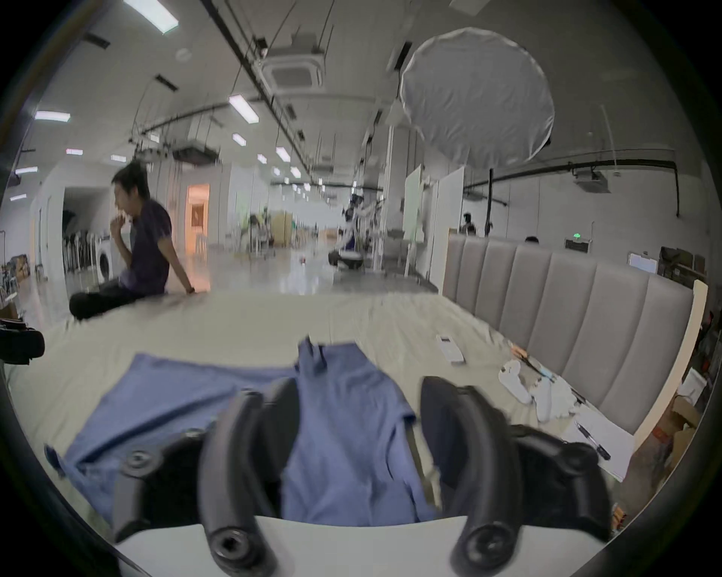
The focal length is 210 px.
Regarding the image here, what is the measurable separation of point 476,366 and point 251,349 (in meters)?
0.730

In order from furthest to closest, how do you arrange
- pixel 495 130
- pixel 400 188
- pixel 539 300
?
pixel 400 188 > pixel 495 130 > pixel 539 300

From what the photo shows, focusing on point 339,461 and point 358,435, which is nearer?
point 339,461

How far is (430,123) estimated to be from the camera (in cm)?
92.9

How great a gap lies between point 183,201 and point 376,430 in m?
8.008

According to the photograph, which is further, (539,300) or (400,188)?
(400,188)

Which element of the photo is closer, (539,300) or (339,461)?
(339,461)

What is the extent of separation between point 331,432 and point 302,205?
693.0cm

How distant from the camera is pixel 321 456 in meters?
0.287

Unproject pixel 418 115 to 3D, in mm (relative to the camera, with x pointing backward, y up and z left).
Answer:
(-921, 985, -328)

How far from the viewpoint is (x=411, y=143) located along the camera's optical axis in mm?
5093

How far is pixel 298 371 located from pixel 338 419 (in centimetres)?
19.5

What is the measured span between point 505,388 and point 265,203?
722.1 centimetres

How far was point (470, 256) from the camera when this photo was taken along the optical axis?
36.92 inches

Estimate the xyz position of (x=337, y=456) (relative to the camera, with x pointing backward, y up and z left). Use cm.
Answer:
(-28.9, -28.6, 3.9)

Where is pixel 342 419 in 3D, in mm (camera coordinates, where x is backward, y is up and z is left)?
(-385, -266, 37)

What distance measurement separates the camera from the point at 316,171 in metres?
6.288

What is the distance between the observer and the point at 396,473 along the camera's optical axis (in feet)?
0.847

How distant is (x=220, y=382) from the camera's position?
43.3cm

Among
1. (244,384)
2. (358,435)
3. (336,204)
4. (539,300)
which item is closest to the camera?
(358,435)

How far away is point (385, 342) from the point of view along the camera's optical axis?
0.759 meters

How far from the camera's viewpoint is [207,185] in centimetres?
510.3

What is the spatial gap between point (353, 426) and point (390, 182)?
587.8 cm
